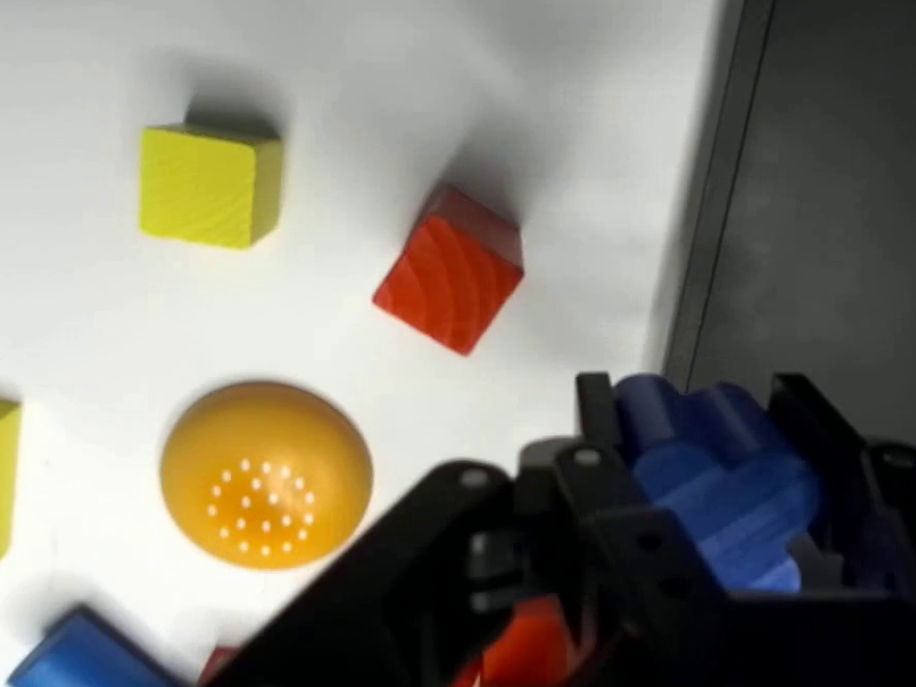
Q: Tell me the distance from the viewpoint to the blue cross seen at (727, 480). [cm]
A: Estimated at 13.9 cm.
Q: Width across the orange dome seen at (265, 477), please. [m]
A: 0.070 m wide.
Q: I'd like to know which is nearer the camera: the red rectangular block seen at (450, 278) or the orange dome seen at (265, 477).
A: Should be the red rectangular block.
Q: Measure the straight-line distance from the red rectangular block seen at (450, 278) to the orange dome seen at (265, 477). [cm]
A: Roughly 10.8 cm in a straight line.
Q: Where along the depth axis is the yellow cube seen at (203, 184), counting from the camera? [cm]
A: It's about 20.7 cm away.
